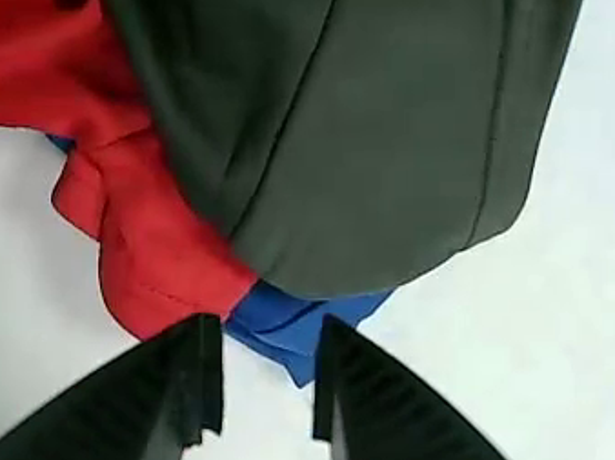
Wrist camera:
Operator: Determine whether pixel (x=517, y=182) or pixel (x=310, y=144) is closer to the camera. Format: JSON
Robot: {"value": "pixel (x=310, y=144)"}
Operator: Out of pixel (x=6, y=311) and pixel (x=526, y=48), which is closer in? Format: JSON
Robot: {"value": "pixel (x=526, y=48)"}
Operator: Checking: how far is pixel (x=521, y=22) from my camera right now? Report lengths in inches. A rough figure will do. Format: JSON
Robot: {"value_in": 8}
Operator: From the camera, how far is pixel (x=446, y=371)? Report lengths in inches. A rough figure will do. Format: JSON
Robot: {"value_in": 11}
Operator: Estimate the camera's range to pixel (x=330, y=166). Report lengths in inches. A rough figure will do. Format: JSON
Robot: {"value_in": 8}
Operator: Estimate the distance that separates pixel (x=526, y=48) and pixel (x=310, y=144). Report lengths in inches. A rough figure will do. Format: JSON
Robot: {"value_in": 2}
